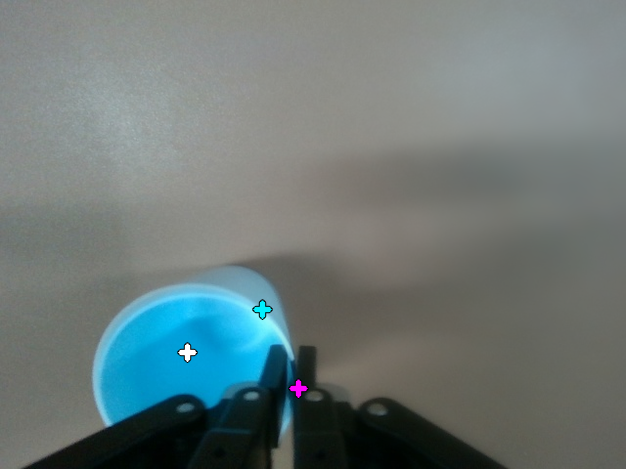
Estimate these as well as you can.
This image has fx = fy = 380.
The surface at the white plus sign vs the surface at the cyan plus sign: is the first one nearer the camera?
No.
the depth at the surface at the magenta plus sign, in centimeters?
12.8 cm.
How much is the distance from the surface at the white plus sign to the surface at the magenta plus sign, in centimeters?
9.4 cm.
